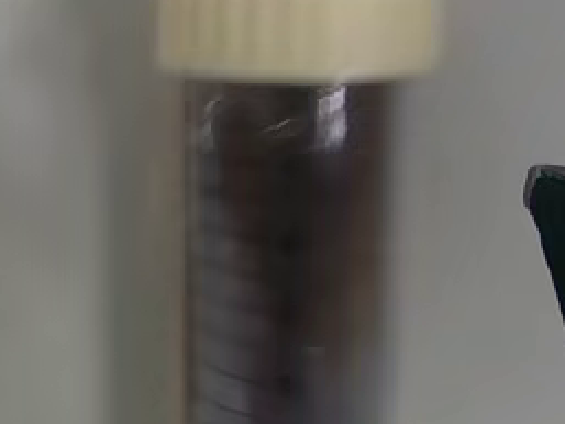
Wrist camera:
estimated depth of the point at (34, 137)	128 mm
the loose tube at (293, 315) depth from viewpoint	119 mm
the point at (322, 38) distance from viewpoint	109 mm
